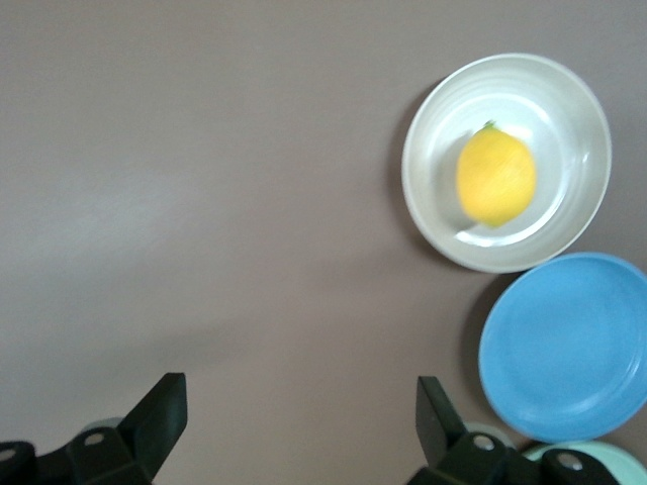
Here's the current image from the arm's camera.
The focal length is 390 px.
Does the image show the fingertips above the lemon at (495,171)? No.
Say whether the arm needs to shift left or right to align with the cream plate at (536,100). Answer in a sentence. To grasp the cream plate at (536,100), the jaws have to slide right.
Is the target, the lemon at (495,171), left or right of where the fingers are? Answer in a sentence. Measured against the claw, the lemon at (495,171) lies right.
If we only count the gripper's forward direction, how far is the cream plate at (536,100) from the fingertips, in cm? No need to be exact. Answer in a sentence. The remaining forward travel before the fingers are even with the cream plate at (536,100) is 22 cm.
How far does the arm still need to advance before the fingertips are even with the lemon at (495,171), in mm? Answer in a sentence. Along where the gripper points, the separation between its tips and the lemon at (495,171) is 165 mm.
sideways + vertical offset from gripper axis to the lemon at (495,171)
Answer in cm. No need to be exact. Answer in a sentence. Aligning the claw with the lemon at (495,171) in the end effector's frame takes 15 cm to the right and 11 cm up.
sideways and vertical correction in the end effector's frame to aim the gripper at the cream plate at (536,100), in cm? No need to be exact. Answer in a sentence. The sideways and vertical offset from the gripper's axis to the cream plate at (536,100) is 21 cm to the right and 18 cm up.
